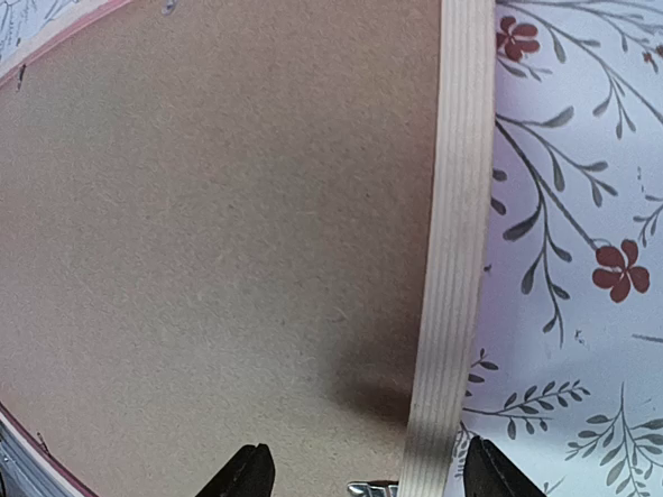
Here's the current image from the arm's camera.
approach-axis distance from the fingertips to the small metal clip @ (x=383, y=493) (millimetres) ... 10
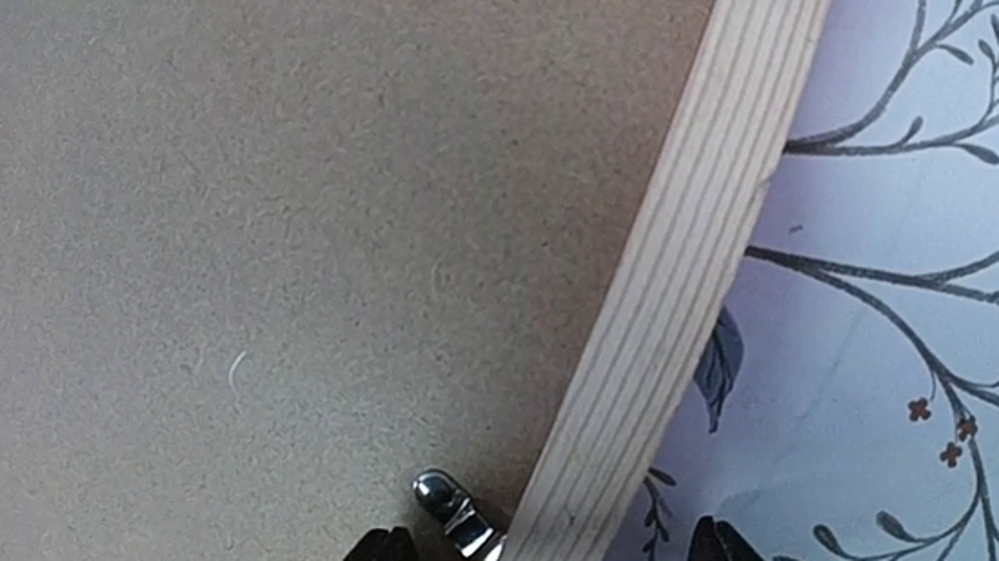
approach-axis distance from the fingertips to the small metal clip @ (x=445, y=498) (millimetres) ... 10
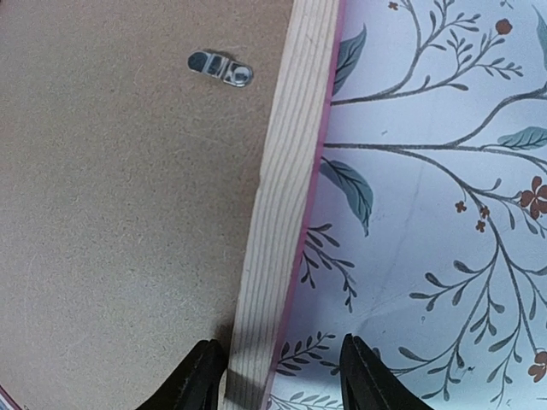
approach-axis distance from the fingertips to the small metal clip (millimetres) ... 45
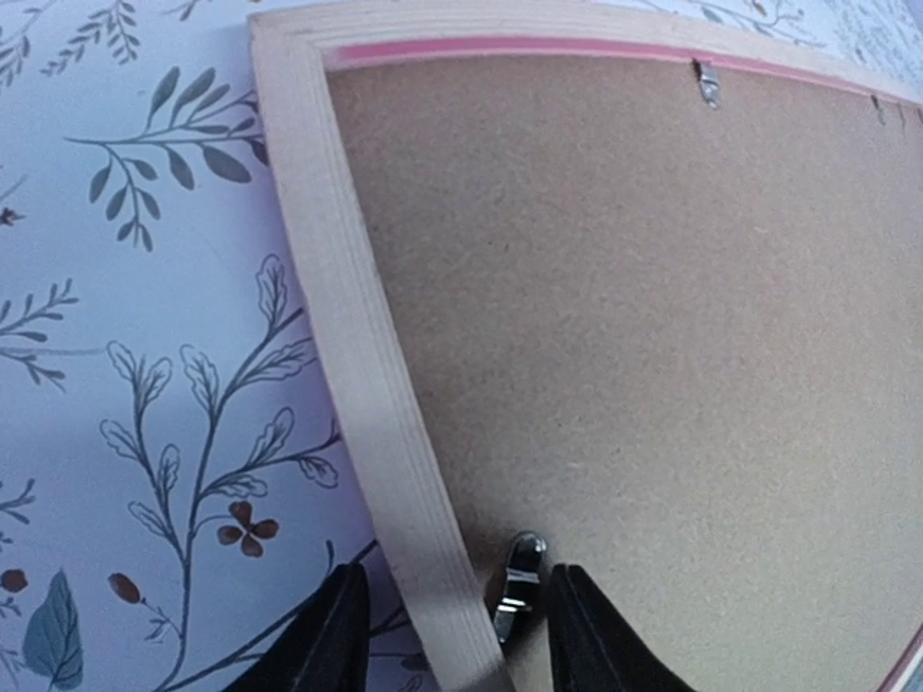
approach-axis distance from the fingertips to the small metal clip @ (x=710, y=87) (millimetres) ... 92
